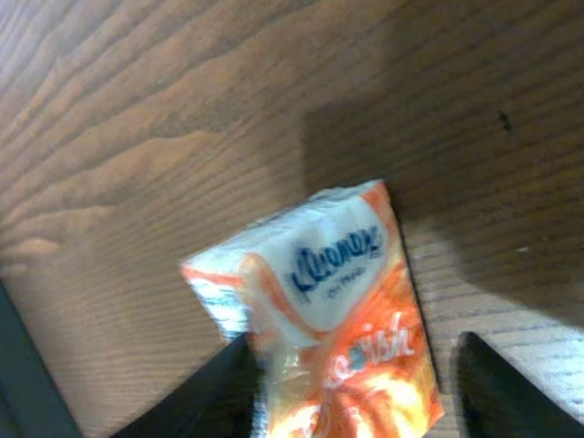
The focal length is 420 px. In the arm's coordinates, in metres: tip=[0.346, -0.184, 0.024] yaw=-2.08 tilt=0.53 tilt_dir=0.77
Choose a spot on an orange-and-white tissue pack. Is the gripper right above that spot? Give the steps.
Orange-and-white tissue pack: at (302, 284)
Spot straight below the gripper: (348, 355)
Gap right in the picture ≈ -0.007 m
Gap up in the picture ≈ 0.019 m
Picture right, in the arm's axes = (cos(yaw), sin(yaw)) = (cos(-2.08), sin(-2.08)) = (-0.487, -0.873)
Picture up, in the arm's axes = (-sin(yaw), cos(yaw)) = (0.873, -0.487)
Move = gap right * picture right + gap up * picture up = -0.007 * (-0.487, -0.873) + 0.019 * (0.873, -0.487) = (0.020, -0.003) m
Target = tip + move = (0.346, -0.184) + (0.020, -0.003) = (0.366, -0.187) m
Length of the move = sqrt(0.020^2 + (-0.003)^2) = 0.02022 m
Lined up (within 0.02 m)? 0.02022 >= 0.02, so no
